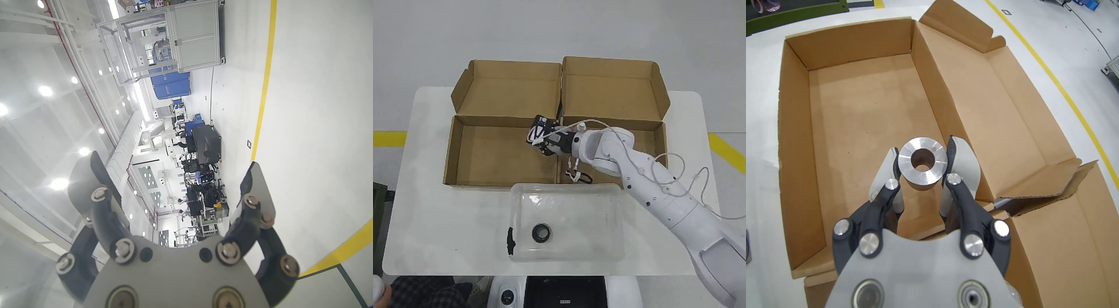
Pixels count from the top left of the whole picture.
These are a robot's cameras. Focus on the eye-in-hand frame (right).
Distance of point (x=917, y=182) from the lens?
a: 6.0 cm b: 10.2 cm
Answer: b
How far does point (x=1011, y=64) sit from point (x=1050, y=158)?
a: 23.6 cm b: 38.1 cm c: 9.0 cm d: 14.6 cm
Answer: a
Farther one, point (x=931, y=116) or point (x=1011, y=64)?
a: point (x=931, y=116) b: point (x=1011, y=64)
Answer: b
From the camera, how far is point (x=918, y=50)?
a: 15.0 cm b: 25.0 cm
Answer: b
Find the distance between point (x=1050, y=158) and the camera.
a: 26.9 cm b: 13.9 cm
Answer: a
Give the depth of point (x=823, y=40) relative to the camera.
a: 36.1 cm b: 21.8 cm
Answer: b
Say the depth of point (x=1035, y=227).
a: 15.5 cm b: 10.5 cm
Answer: a
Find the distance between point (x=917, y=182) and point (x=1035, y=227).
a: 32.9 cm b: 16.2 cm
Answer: b
